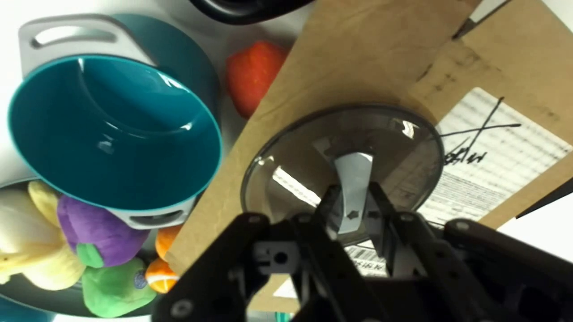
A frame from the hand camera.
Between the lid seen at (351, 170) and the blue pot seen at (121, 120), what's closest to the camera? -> The lid sits closer.
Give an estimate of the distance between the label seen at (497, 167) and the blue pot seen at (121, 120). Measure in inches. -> Approximately 10.6 inches.
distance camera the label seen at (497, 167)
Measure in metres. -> 0.195 metres, roughly.
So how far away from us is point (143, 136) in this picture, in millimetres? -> The depth is 274 millimetres.
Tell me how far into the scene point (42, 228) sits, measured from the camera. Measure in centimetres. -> Point (42, 228) sits about 27.4 centimetres away.
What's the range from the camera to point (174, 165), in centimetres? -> About 25.8 centimetres.
